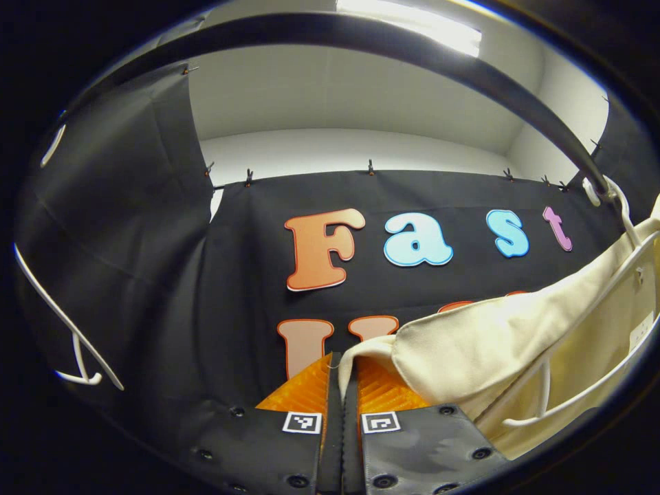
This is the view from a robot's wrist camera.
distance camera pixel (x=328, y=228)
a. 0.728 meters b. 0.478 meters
a.
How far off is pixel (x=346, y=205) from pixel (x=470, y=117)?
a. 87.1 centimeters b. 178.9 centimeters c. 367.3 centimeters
b.
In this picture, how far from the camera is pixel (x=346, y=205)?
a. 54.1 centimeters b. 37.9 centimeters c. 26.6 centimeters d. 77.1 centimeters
d.
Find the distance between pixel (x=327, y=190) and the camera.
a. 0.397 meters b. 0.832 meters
b.
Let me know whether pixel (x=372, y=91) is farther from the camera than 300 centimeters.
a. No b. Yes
a.
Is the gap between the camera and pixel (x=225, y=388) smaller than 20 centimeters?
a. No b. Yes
a.
